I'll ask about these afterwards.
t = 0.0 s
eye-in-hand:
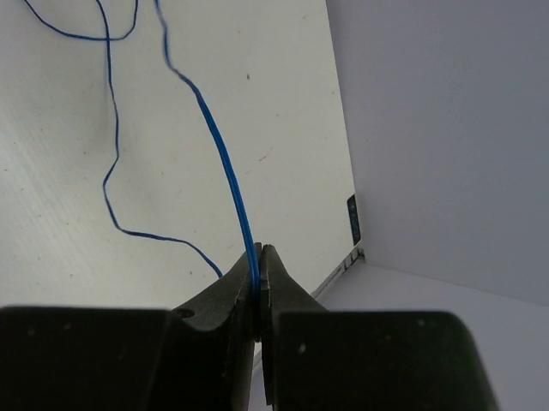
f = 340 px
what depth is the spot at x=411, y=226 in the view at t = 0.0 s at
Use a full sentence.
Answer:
The spot at x=411, y=226 in the view at t = 0.0 s sits 25.8 in from the camera.
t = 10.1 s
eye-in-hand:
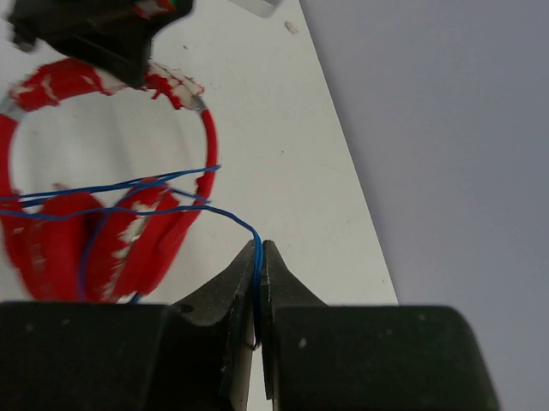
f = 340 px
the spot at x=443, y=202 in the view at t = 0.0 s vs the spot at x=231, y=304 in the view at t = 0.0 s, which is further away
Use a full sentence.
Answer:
When the spot at x=443, y=202 in the view at t = 0.0 s and the spot at x=231, y=304 in the view at t = 0.0 s are compared by camera distance, the farther is the spot at x=443, y=202 in the view at t = 0.0 s.
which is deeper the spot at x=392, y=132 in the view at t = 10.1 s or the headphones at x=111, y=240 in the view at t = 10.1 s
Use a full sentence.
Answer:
Looking at the spot at x=392, y=132 in the view at t = 10.1 s and the headphones at x=111, y=240 in the view at t = 10.1 s, the one further back is the spot at x=392, y=132 in the view at t = 10.1 s.
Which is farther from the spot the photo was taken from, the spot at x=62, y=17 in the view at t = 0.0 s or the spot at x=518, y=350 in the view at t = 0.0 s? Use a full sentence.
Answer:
Looking at the spot at x=62, y=17 in the view at t = 0.0 s and the spot at x=518, y=350 in the view at t = 0.0 s, the one further back is the spot at x=518, y=350 in the view at t = 0.0 s.
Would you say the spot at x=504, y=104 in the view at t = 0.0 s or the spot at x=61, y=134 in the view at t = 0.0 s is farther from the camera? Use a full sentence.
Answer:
Out of the spot at x=504, y=104 in the view at t = 0.0 s and the spot at x=61, y=134 in the view at t = 0.0 s, the one further from the camera is the spot at x=504, y=104 in the view at t = 0.0 s.
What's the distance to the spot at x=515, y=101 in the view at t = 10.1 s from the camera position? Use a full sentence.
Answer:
The distance between the lens and the spot at x=515, y=101 in the view at t = 10.1 s is 17.4 in.
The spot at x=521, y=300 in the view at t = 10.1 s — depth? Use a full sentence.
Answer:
Looking through the camera, the spot at x=521, y=300 in the view at t = 10.1 s is about 19.0 in away.
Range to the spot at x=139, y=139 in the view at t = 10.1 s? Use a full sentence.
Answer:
Seen from the camera, the spot at x=139, y=139 in the view at t = 10.1 s lies at a depth of 15.9 in.
